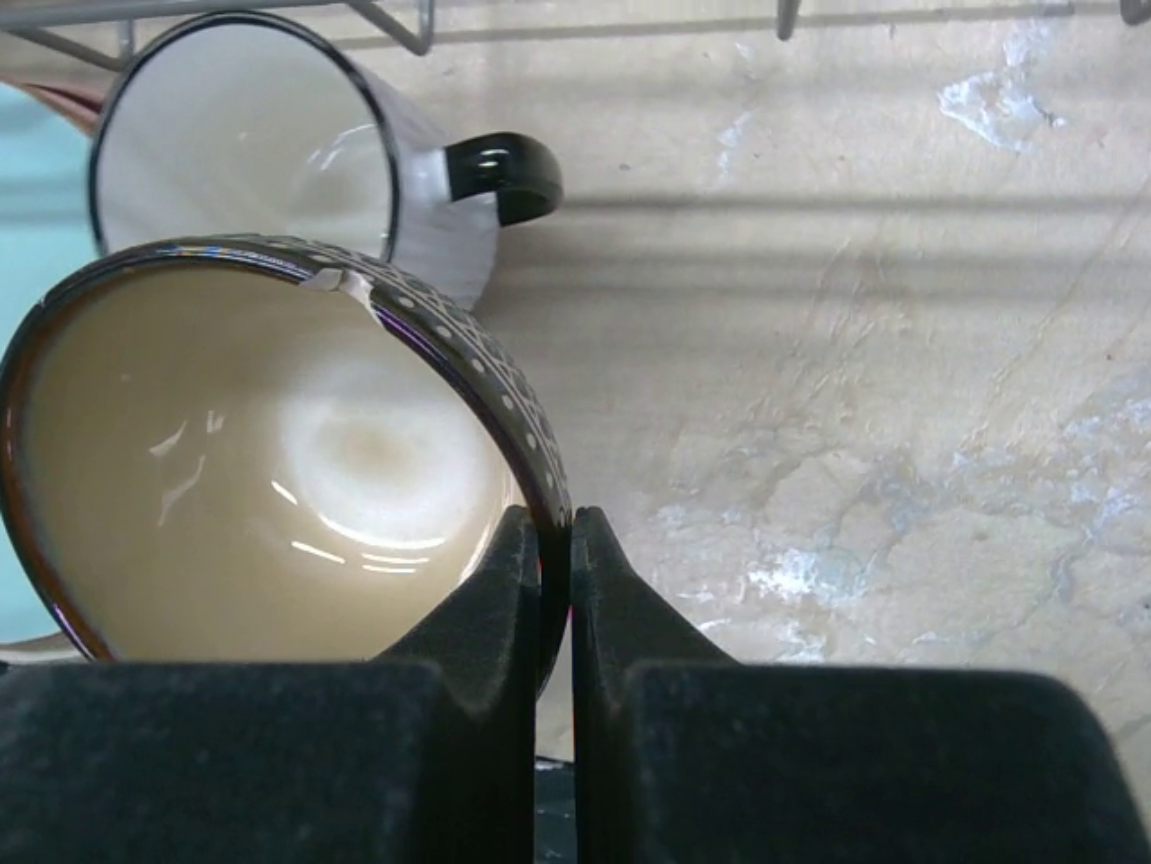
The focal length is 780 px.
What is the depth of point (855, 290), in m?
0.26
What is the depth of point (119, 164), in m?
0.20
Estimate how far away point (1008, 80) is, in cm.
24.1
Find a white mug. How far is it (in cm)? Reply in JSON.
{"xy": [274, 152], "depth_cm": 19.9}
